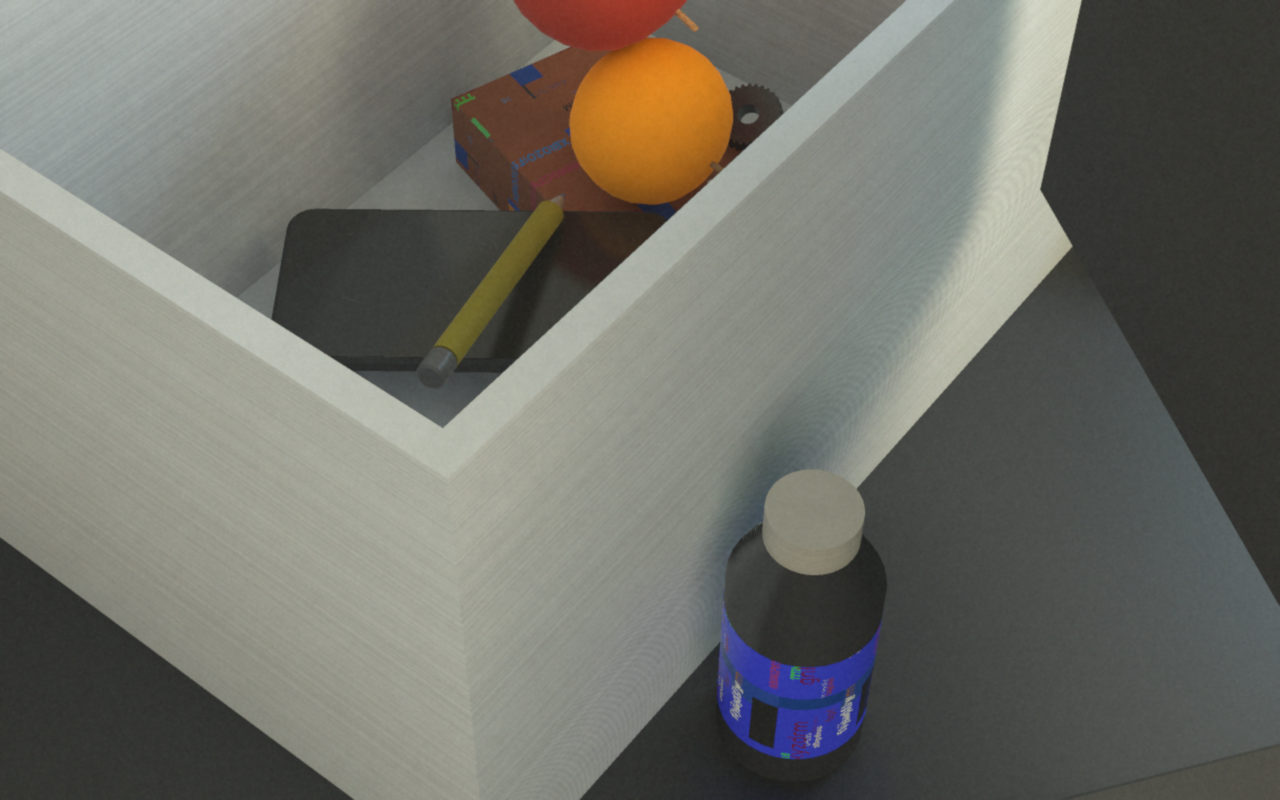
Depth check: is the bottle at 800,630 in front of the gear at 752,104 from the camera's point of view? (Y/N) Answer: Y.
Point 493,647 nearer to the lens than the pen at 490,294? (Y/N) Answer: Y.
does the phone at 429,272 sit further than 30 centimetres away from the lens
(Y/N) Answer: Y.
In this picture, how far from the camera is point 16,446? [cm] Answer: It's 68 centimetres away.
